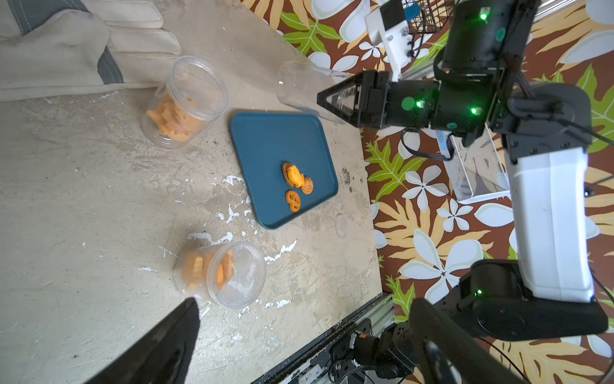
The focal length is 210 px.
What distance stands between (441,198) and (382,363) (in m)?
0.50

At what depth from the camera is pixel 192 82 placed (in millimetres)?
235

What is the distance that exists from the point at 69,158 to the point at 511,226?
0.92m

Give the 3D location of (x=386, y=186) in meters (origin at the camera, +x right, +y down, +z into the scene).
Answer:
(0.319, -0.014, 0.845)

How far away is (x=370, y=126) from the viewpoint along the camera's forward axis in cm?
28.1

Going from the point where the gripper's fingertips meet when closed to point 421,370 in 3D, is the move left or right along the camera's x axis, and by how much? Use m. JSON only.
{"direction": "right", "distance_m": 0.047}

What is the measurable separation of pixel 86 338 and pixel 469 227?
852 millimetres

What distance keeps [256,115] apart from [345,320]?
0.52 metres

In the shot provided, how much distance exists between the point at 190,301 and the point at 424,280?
32.30 inches

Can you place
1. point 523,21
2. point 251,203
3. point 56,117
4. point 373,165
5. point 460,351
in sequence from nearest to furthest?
point 460,351 → point 523,21 → point 56,117 → point 251,203 → point 373,165

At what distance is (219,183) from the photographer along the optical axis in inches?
14.28

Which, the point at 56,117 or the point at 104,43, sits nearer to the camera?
the point at 56,117

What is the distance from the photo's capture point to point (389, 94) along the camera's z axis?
0.28m

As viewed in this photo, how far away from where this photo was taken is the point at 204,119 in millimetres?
245

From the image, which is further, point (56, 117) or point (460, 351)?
point (56, 117)

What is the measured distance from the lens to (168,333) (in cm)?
7.4

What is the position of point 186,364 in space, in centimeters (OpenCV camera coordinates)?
(-4.7, 6.5, 8.5)

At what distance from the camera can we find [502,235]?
60.6 cm

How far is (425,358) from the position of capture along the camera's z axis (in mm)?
85

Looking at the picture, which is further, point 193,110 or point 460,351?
point 193,110

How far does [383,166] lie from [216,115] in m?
0.74

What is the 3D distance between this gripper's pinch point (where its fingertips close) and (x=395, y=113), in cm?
25.9

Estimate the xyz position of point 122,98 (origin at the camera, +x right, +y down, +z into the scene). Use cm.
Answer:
(-24.0, -11.2, 28.0)

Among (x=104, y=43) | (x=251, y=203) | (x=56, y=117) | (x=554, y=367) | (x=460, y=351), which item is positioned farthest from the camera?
(x=554, y=367)

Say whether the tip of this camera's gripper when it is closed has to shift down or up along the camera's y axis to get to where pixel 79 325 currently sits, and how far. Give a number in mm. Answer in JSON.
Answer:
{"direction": "down", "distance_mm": 80}

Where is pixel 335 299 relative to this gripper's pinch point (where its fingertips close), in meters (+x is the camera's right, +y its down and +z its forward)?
(0.075, 0.208, 0.449)

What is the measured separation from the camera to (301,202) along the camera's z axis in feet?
1.66
